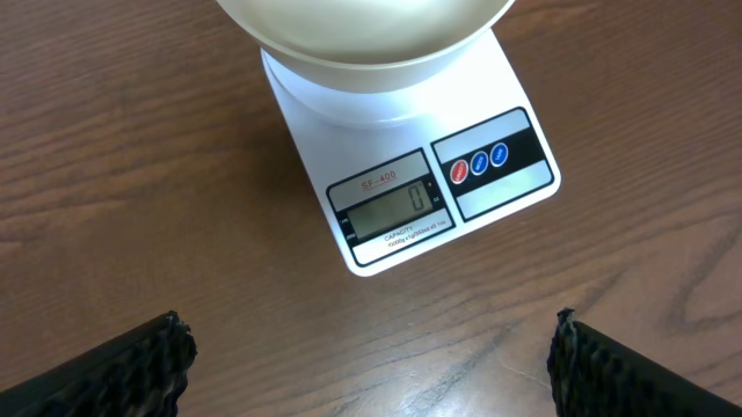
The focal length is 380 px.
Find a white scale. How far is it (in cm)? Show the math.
Location: (429, 158)
Edge pixels: (306, 168), (517, 80)
Size in pixels = sqrt((517 - 306)^2 + (168 - 80)^2) = 229 px
Actual size: about 14.9 cm
Distance from the camera = focal length * actual size / size in pixels = 380 * 14.9 / 229 = 24.7 cm
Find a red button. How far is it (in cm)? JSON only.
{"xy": [459, 169], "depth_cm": 24.1}
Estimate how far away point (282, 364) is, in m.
0.239
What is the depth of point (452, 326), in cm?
24.4
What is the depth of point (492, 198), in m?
0.242
